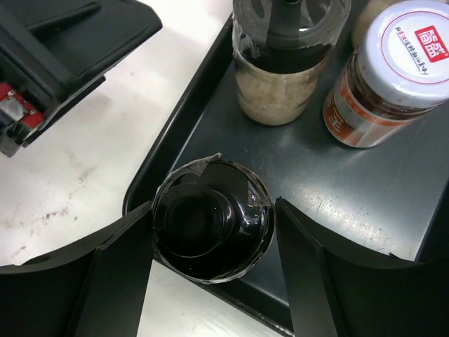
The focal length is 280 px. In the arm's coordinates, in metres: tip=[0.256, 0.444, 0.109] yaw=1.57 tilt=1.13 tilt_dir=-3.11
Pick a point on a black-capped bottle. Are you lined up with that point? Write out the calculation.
Black-capped bottle: pixel (210, 219)
Going straight down, the gripper lands at: (216, 206)
Gap right in the image ≈ 0.002 m
Gap up in the image ≈ -0.009 m
Image right, in the arm's axes = (cos(yaw), sin(yaw)) = (cos(1.57), sin(1.57)) = (0.001, 1.000)
Image up, in the arm's axes = (-sin(yaw), cos(yaw)) = (-1.000, 0.001)
Move = gap right × image right + gap up × image up = 0.002 × (0.001, 1.000) + (-0.009) × (-1.000, 0.001) = (0.009, 0.002) m
Target = tip + move = (0.256, 0.444) + (0.009, 0.002) = (0.265, 0.446) m
Length of the move = √(0.009² + 0.002²) = 0.009 m
Lined up (within 0.02 m)? 0.009 < 0.02, so yes
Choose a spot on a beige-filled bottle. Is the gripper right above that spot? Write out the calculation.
Beige-filled bottle: pixel (280, 77)
Going straight down, the gripper lands at: (216, 206)
Gap right in the image ≈ 0.040 m
Gap up in the image ≈ 0.077 m
Image right, in the arm's axes = (cos(yaw), sin(yaw)) = (cos(1.57), sin(1.57)) = (0.001, 1.000)
Image up, in the arm's axes = (-sin(yaw), cos(yaw)) = (-1.000, 0.001)
Move = gap right × image right + gap up × image up = 0.040 × (0.001, 1.000) + 0.077 × (-1.000, 0.001) = (-0.077, 0.040) m
Target = tip + move = (0.256, 0.444) + (-0.077, 0.040) = (0.179, 0.484) m
Length of the move = √((-0.077)² + 0.040²) = 0.087 m
Lined up (within 0.02 m)? 0.087 ≥ 0.02, so no
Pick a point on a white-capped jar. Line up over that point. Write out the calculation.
White-capped jar: pixel (396, 70)
Going straight down, the gripper lands at: (216, 206)
Gap right in the image ≈ 0.098 m
Gap up in the image ≈ 0.068 m
Image right, in the arm's axes = (cos(yaw), sin(yaw)) = (cos(1.57), sin(1.57)) = (0.001, 1.000)
Image up, in the arm's axes = (-sin(yaw), cos(yaw)) = (-1.000, 0.001)
Move = gap right × image right + gap up × image up = 0.098 × (0.001, 1.000) + 0.068 × (-1.000, 0.001) = (-0.068, 0.098) m
Target = tip + move = (0.256, 0.444) + (-0.068, 0.098) = (0.188, 0.542) m
Length of the move = √((-0.068)² + 0.098²) = 0.119 m
Already lined up (within 0.02 m)? 0.119 ≥ 0.02, so no
